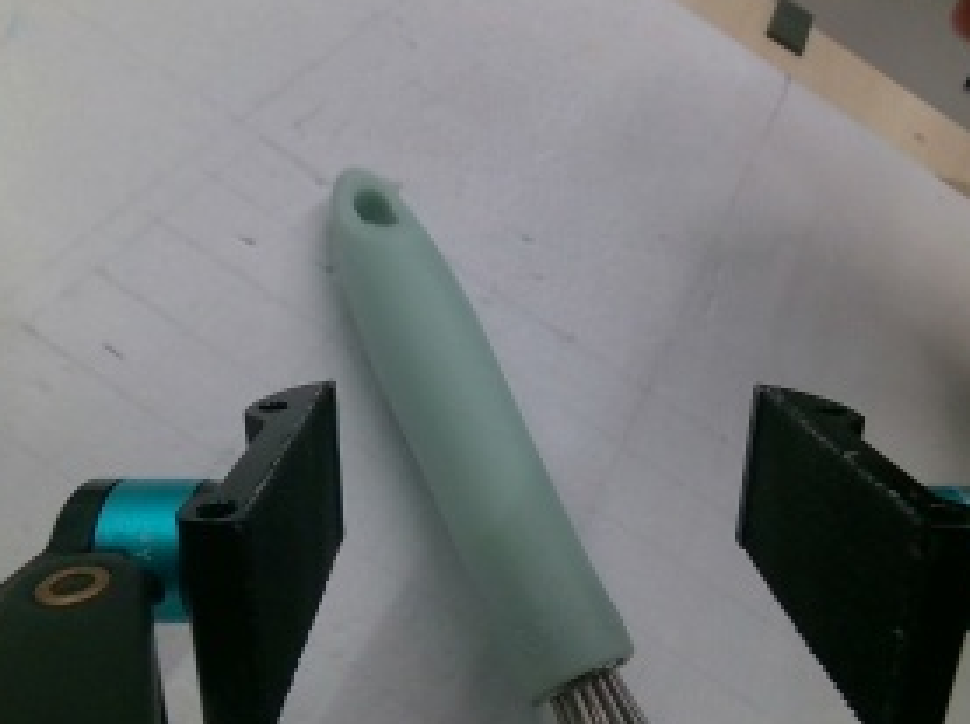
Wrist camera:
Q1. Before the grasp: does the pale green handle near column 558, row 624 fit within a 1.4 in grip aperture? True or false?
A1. True

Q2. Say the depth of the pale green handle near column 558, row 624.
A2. Around 5.1 in

